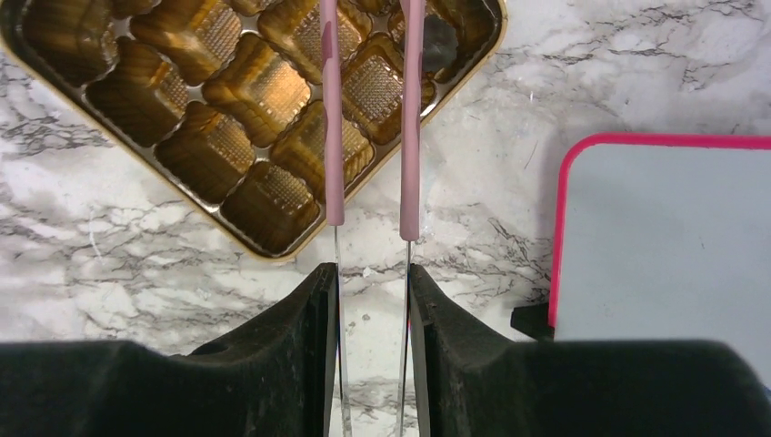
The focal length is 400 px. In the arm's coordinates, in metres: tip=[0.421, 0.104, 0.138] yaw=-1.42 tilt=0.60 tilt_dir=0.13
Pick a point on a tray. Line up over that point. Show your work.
Tray: at (188, 73)
Where the gripper would land: (378, 199)
Gap right in the picture ≈ -0.095 m
Gap up in the picture ≈ 0.078 m
Picture right, in the arm's axes = (cos(yaw), sin(yaw)) = (cos(-1.42), sin(-1.42)) = (0.150, -0.989)
Picture up, in the arm's axes = (-sin(yaw), cos(yaw)) = (0.989, 0.150)
Move = gap right · picture right + gap up · picture up = -0.095 · (0.150, -0.989) + 0.078 · (0.989, 0.150) = (0.063, 0.106) m
New position = tip + move = (0.421, 0.104) + (0.063, 0.106) = (0.484, 0.210) m
Distance to move = √(0.063² + 0.106²) = 0.123 m
Lined up before the move (within 0.02 m)? 0.123 ≥ 0.02, so no
